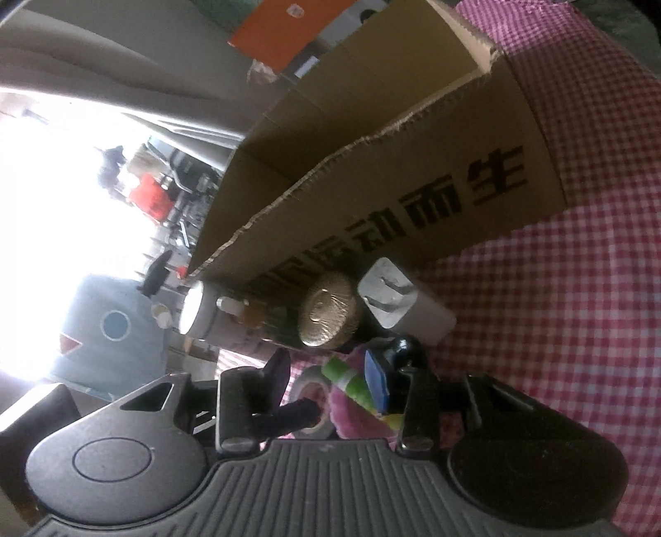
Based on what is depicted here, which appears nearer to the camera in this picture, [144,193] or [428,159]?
[428,159]

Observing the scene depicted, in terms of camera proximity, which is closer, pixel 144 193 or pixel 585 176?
pixel 585 176

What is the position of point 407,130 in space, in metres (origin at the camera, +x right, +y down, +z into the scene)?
(0.033, -0.063, 0.116)

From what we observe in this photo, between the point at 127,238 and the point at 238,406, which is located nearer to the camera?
the point at 238,406

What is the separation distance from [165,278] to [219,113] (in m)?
1.014

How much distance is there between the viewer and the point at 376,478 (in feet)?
0.157

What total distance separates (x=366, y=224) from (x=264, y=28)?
919mm

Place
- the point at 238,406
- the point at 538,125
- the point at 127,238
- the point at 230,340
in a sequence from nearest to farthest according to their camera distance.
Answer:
the point at 238,406, the point at 538,125, the point at 230,340, the point at 127,238

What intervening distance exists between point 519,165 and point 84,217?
7.876ft

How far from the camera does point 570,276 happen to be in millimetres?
128

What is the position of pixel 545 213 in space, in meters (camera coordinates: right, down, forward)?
(0.128, -0.039, 0.147)

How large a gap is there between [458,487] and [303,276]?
20.6 cm

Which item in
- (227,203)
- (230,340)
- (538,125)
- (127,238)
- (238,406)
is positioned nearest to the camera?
(238,406)

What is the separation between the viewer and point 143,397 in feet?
0.212

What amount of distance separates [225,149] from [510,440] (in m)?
1.447

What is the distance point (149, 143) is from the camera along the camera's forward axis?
179.7 cm

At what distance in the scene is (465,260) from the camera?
18.9 centimetres

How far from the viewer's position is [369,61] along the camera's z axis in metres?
0.257

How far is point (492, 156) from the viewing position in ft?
0.397

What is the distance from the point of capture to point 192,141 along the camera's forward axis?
119.6 cm

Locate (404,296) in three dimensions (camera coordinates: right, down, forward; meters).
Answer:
(0.040, 0.008, 0.159)

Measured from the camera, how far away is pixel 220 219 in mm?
327

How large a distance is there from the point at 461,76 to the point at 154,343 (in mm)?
2196
